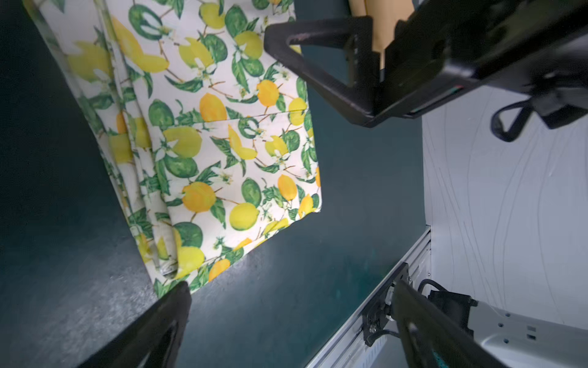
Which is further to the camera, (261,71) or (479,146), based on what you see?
(479,146)

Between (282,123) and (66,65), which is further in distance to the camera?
(282,123)

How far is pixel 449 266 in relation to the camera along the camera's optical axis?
1.922 feet

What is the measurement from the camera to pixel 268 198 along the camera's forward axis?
0.188 meters

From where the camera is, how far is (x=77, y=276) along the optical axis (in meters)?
0.128

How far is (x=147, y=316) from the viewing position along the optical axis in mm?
73

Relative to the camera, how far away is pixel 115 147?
13.1 cm

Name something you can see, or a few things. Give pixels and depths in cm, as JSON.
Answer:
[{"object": "lemon-print skirt", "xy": [223, 128], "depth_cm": 16.6}]

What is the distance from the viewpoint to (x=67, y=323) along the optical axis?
0.126 meters

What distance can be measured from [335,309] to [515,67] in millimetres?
315

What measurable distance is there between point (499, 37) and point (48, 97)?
22.5 cm

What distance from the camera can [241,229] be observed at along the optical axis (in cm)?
16.6

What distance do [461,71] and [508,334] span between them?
1.277 ft

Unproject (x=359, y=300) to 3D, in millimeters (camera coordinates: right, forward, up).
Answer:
(115, 348, -191)

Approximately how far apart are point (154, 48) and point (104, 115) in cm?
5.2

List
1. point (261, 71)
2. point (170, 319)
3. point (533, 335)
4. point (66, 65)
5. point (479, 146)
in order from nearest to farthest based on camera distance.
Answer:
point (170, 319)
point (66, 65)
point (261, 71)
point (533, 335)
point (479, 146)

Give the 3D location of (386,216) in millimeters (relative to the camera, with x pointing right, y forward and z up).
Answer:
(187, 405, -70)

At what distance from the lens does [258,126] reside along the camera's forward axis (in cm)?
18.8
